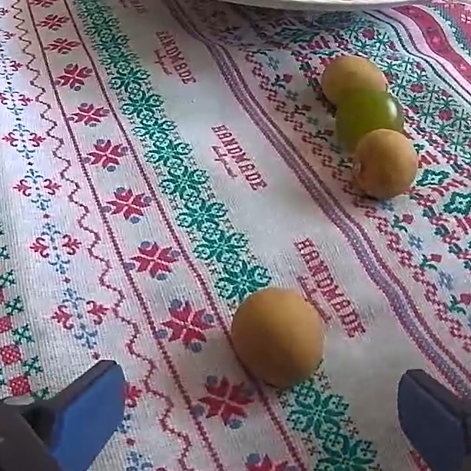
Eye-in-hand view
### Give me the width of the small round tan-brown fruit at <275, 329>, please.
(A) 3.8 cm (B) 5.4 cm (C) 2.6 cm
(C) 2.6 cm

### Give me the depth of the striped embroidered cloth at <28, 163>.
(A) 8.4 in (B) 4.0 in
(A) 8.4 in

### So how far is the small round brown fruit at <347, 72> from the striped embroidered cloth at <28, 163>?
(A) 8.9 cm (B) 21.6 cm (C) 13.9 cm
(C) 13.9 cm

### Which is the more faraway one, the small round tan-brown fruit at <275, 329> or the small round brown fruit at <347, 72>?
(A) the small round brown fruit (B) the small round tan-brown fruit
(A) the small round brown fruit

